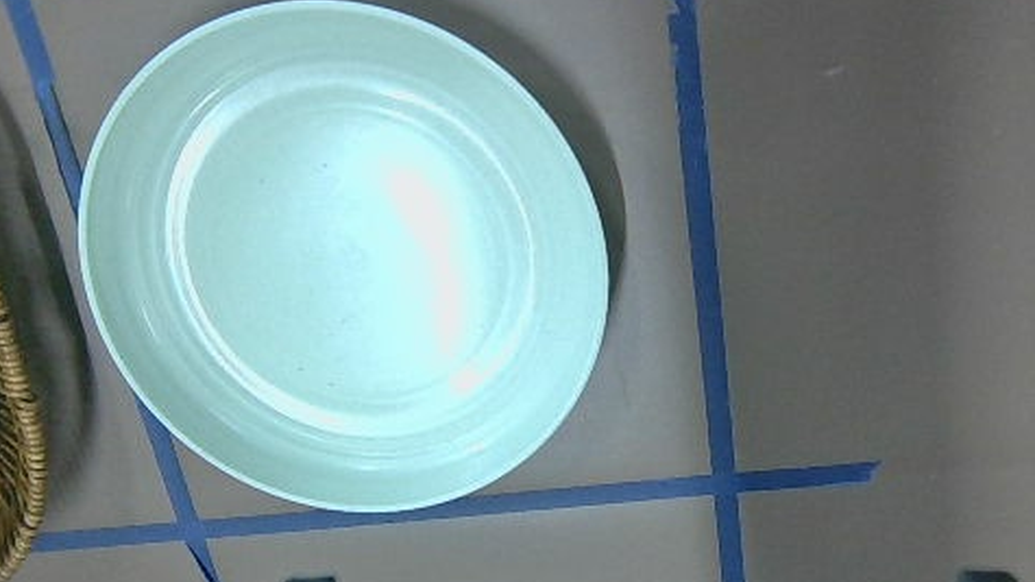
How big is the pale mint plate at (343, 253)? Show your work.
Real size ≈ 19.6 cm
Edges: (151, 63), (536, 448)
Size in the image = sqrt((536 - 151)^2 + (448 - 63)^2) = 544 px
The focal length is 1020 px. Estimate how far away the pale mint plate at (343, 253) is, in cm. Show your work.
Depth = focal length * real size / size in the image = 1020 * 19.6 / 544 = 36.8 cm
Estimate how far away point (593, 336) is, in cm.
38.0
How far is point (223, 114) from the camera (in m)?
0.369
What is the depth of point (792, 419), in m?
0.412
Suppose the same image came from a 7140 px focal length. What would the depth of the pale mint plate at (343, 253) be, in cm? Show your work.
Depth = focal length * real size / size in the image = 7140 * 19.6 / 544 = 257.2 cm
